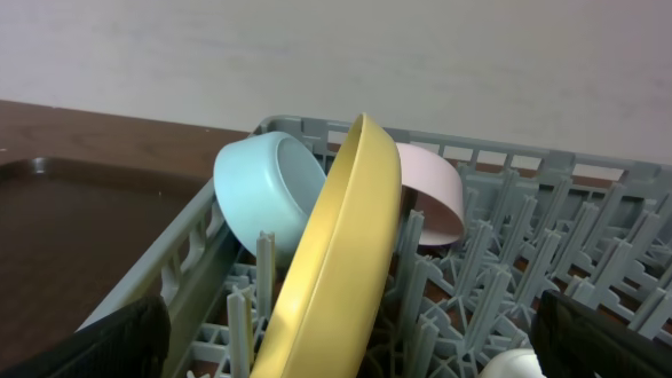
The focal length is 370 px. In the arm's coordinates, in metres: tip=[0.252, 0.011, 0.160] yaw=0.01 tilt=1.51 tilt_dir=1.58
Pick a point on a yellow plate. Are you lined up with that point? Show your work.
Yellow plate: at (321, 323)
Where the gripper would land if lowered vertically: (339, 373)
Error right in the picture: about -0.006 m
Error up in the picture: about 0.009 m
Picture right, in the arm's axes = (cos(yaw), sin(yaw)) = (cos(0.01), sin(0.01)) = (1.000, 0.010)
Picture up, in the arm's axes = (-sin(yaw), cos(yaw)) = (-0.010, 1.000)
Move = error right * picture right + error up * picture up = -0.006 * (1.000, 0.010) + 0.009 * (-0.010, 1.000) = (-0.006, 0.009) m
Target = tip + move = (0.252, 0.011) + (-0.006, 0.009) = (0.246, 0.020) m
Length of the move = sqrt((-0.006)^2 + 0.009^2) = 0.011 m
Lined up (within 0.02 m)? 0.011 < 0.02, so yes
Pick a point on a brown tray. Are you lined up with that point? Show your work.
Brown tray: at (77, 214)
Where the gripper would land if lowered vertically: (339, 373)
Error right in the picture: about -0.276 m
Error up in the picture: about 0.264 m
Picture right, in the arm's axes = (cos(yaw), sin(yaw)) = (cos(0.01), sin(0.01)) = (1.000, 0.010)
Picture up, in the arm's axes = (-sin(yaw), cos(yaw)) = (-0.010, 1.000)
Move = error right * picture right + error up * picture up = -0.276 * (1.000, 0.010) + 0.264 * (-0.010, 1.000) = (-0.279, 0.261) m
Target = tip + move = (0.252, 0.011) + (-0.279, 0.261) = (-0.027, 0.272) m
Length of the move = sqrt((-0.279)^2 + 0.261^2) = 0.382 m
Lined up (within 0.02 m)? 0.382 >= 0.02, so no
